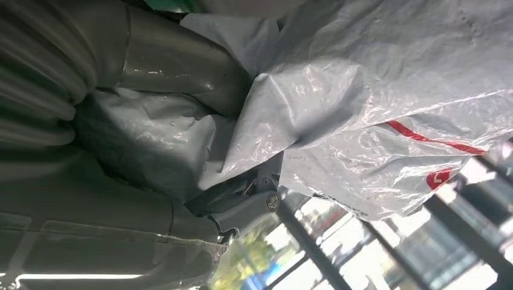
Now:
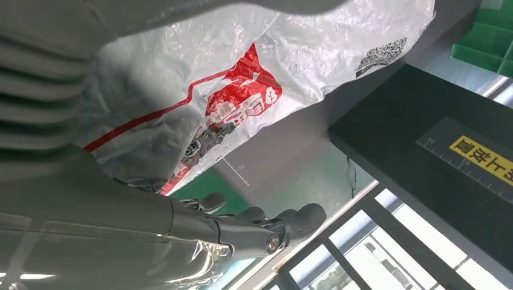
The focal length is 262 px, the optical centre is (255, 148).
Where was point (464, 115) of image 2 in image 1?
out of view
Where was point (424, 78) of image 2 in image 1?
out of view
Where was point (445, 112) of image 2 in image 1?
out of view
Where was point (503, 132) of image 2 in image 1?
out of view
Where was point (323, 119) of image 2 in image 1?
out of view
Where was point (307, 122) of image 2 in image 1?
out of view
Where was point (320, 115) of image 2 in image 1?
out of view
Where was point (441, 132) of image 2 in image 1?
out of view
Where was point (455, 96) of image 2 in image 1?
out of view
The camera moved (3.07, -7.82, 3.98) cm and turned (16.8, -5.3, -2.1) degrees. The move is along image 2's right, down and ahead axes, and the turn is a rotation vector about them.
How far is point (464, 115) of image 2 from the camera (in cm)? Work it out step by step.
Same point in image 1: out of view, so can't triangulate
Depth by eye ≈ 29.0 cm
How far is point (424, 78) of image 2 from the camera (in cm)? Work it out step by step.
Same point in image 1: out of view, so can't triangulate
Depth by eye ≈ 33.4 cm
